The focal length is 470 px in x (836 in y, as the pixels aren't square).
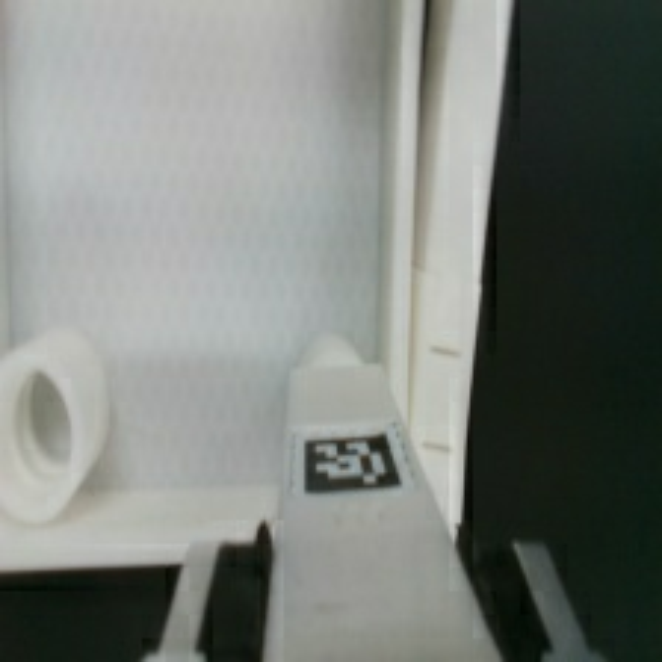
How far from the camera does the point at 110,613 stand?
0.626 feet

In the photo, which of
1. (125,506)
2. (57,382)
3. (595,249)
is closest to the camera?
(57,382)

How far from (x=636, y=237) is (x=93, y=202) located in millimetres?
222

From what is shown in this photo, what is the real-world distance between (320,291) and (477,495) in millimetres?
85

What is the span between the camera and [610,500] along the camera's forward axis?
0.686 ft

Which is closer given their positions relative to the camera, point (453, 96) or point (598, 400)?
point (453, 96)

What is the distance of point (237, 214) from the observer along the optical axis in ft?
0.598

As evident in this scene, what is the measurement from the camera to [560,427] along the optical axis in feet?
0.669

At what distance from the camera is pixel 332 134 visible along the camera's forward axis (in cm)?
18.4

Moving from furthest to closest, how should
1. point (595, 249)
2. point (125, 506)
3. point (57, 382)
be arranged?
point (595, 249) → point (125, 506) → point (57, 382)

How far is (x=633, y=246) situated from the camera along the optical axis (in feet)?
0.660

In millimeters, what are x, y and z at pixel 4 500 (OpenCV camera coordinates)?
(-113, 34, 159)

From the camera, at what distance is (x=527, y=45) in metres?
0.190

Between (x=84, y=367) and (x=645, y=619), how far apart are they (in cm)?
24.8

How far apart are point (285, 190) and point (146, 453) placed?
3.16 inches

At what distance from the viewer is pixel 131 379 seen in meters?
0.183

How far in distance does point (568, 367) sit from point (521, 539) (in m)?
0.047

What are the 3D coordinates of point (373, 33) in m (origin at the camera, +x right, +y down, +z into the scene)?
(0.015, -0.064, 0.182)

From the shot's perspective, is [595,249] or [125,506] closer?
[125,506]

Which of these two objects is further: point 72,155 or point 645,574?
point 645,574

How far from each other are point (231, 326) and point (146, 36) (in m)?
0.068

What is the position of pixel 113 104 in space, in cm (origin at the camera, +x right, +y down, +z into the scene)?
(-8.3, -4.6, 17.4)

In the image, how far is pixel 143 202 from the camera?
17.8 centimetres
